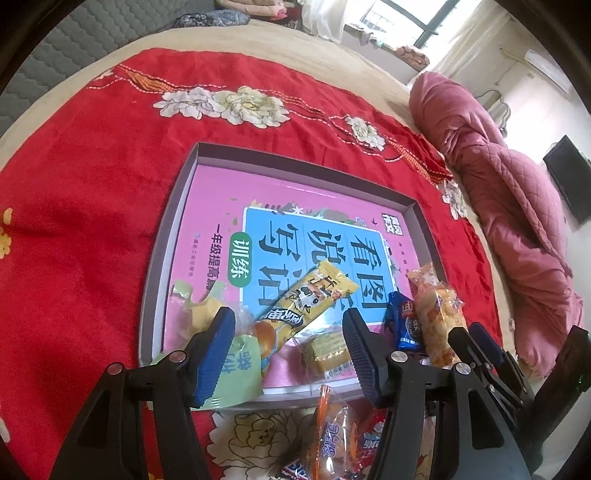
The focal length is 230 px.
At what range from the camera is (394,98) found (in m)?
0.729

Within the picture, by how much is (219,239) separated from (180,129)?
16.4 cm

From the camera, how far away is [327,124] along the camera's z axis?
0.337m

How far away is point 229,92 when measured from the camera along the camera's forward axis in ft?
0.978

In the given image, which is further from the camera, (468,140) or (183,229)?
(468,140)

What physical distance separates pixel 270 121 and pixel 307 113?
0.278 ft

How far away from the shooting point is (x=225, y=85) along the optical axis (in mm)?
306

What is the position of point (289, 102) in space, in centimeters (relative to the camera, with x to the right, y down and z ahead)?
(-0.2, -26.6, 33.9)

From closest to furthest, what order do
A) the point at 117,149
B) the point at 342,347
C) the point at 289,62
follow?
the point at 342,347, the point at 117,149, the point at 289,62

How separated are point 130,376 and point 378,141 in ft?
1.592

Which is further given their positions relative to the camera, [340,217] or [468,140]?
[468,140]

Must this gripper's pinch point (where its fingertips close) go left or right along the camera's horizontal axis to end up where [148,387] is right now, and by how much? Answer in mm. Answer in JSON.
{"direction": "left", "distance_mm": 51}

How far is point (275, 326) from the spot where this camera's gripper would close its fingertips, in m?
0.024

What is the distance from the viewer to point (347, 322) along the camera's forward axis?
4.28 inches

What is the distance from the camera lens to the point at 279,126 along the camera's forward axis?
0.292 m

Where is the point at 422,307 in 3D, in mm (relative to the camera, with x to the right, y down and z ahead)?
(127, 53, 190)

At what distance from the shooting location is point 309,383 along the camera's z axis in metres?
0.158

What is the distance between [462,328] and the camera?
0.146m

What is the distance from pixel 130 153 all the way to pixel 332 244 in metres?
0.244

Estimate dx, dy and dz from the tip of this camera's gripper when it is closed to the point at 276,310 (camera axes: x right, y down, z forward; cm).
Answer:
(-0.9, 0.5, 2.3)

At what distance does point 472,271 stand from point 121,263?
1.721ft

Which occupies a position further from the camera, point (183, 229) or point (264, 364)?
point (183, 229)

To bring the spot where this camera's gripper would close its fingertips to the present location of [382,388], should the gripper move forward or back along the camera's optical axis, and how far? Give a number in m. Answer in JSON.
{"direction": "back", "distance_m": 0.066}

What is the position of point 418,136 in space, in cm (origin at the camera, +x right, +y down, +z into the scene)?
(31.0, -28.3, 43.7)

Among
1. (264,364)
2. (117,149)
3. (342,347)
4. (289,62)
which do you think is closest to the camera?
(264,364)

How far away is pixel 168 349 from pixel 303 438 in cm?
12.0

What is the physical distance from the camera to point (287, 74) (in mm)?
402
